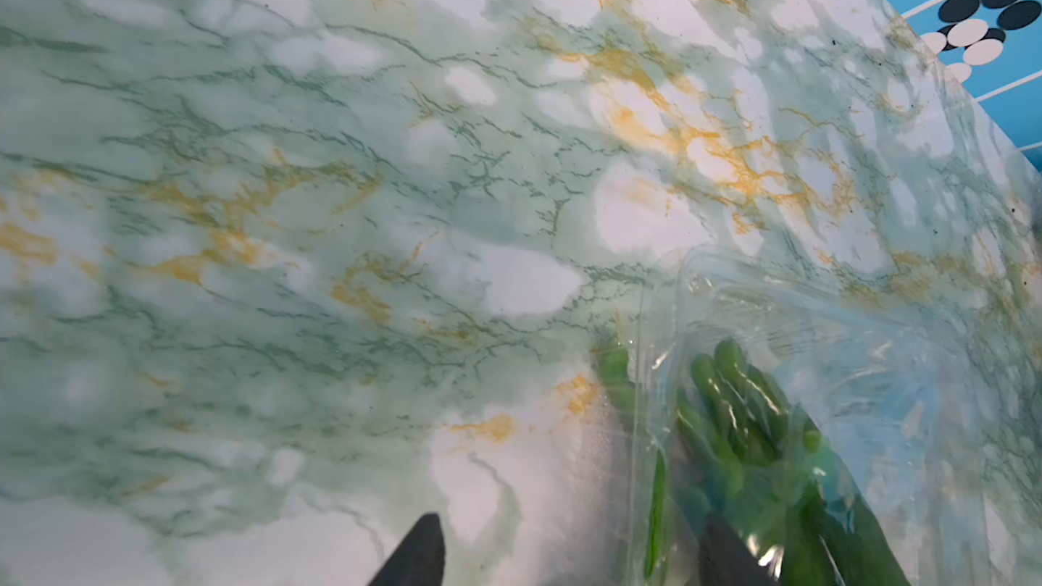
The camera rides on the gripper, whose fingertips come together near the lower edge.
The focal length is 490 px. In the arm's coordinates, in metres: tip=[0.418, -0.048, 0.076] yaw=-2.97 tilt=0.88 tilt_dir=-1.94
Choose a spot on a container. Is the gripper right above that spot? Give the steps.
Container: at (869, 382)
Going straight down, the gripper lands at: (452, 489)
Error right in the picture ≈ 0.230 m
Error up in the picture ≈ 0.031 m
Picture right, in the arm's axes = (cos(yaw), sin(yaw)) = (cos(-2.97), sin(-2.97)) = (-0.985, -0.171)
Picture up, in the arm's axes = (-sin(yaw), cos(yaw)) = (0.171, -0.985)
Move = error right × picture right + error up × picture up = 0.230 × (-0.985, -0.171) + 0.031 × (0.171, -0.985) = (-0.221, -0.070) m
Goal = tip + move = (0.418, -0.048) + (-0.221, -0.070) = (0.197, -0.118) m
Length of the move = √((-0.221)² + (-0.070)²) = 0.232 m
Lined up (within 0.02 m)? 0.232 ≥ 0.02, so no
